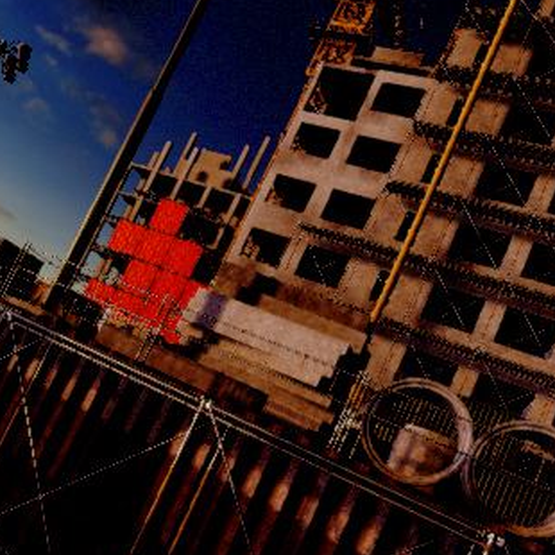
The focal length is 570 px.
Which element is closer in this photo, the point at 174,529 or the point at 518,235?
the point at 174,529

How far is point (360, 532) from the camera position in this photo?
8.54 m

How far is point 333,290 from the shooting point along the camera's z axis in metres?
35.4

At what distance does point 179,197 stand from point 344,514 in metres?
69.0

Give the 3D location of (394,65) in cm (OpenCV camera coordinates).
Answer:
(826, -1528, 4539)

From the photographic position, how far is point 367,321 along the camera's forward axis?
556 inches

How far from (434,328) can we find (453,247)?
28.4 ft

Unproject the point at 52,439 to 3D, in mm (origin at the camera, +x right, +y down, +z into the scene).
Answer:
(-4242, 3044, 10106)

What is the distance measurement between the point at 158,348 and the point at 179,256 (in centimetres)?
5348

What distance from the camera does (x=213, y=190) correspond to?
70.0 metres

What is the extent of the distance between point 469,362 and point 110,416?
26.0 m

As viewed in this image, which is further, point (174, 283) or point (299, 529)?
point (174, 283)

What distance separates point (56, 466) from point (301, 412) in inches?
215

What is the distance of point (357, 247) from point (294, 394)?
21973mm

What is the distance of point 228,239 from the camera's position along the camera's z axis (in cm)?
7094

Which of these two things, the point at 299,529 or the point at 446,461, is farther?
the point at 446,461

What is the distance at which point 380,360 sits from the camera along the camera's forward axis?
109ft

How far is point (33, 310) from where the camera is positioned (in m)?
11.6

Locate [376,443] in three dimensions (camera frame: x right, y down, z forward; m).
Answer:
(2.47, 4.25, 14.52)

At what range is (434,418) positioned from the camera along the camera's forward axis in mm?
26586

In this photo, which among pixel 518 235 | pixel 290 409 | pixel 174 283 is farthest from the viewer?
pixel 174 283

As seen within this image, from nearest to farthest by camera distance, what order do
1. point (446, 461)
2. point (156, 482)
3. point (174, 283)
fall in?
point (156, 482) < point (446, 461) < point (174, 283)

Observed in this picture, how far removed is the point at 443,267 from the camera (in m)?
33.4
